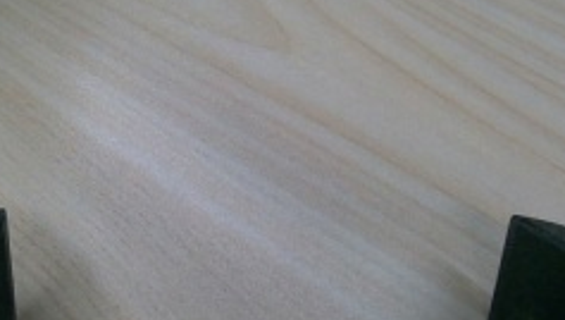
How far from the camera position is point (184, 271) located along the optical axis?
0.102m

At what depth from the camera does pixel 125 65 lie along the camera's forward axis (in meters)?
0.126

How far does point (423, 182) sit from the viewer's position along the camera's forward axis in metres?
0.120

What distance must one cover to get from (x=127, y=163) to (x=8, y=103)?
0.112 ft

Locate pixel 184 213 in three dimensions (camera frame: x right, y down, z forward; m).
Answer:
(-0.021, 0.011, 0.108)

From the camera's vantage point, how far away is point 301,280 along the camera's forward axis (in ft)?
0.342

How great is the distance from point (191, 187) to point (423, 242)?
0.050 meters

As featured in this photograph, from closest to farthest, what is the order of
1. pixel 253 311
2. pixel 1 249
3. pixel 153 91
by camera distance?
pixel 1 249
pixel 253 311
pixel 153 91

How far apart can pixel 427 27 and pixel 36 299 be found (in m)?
0.116

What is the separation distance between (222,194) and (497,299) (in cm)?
5.5

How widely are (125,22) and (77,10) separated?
0.045 ft

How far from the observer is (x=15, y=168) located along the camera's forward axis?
108 millimetres

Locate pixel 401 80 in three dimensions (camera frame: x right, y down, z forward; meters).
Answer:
(0.028, -0.019, 0.134)

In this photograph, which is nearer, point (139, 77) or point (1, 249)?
point (1, 249)

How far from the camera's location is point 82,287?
3.82 inches

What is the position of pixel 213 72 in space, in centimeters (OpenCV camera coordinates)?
(-1.7, -2.1, 12.8)

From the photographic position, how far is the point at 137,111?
120 millimetres

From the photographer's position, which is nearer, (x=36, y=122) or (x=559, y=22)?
(x=36, y=122)

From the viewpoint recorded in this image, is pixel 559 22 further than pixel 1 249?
Yes

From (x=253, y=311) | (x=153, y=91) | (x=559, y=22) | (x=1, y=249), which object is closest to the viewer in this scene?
(x=1, y=249)

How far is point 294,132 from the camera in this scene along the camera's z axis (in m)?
0.122

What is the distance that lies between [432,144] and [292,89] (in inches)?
1.36

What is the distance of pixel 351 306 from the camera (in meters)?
0.103
